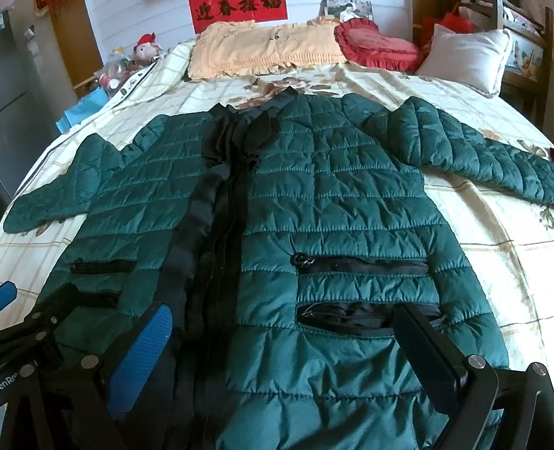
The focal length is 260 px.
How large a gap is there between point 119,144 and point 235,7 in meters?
1.030

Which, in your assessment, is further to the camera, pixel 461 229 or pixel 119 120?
pixel 119 120

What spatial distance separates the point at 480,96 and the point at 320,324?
31.25 inches

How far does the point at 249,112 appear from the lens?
41.4 cm

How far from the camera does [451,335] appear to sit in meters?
0.144

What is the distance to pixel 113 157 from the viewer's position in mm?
366

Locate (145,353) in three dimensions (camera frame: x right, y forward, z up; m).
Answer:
(-0.048, 0.078, -0.046)

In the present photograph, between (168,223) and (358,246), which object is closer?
(358,246)

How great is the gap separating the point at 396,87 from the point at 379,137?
1.187 ft

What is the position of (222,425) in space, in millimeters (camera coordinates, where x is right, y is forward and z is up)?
(-33, 123, -121)

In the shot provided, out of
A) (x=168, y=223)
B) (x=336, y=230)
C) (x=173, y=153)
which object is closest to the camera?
(x=336, y=230)

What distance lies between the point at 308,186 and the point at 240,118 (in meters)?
0.204

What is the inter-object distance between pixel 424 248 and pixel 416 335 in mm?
142

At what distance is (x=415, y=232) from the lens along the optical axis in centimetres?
21.3

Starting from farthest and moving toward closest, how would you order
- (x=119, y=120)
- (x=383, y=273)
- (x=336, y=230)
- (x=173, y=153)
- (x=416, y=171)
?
(x=119, y=120), (x=173, y=153), (x=416, y=171), (x=336, y=230), (x=383, y=273)

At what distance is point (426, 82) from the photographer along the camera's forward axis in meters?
0.584

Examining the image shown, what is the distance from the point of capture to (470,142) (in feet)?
0.978

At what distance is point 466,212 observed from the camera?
253mm

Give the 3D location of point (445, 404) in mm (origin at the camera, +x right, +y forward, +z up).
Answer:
(53, 55, -56)

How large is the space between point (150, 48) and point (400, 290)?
4.951 feet

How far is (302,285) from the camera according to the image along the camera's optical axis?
0.194m

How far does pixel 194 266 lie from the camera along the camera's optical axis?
217 mm

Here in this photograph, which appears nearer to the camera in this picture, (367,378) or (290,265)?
(367,378)
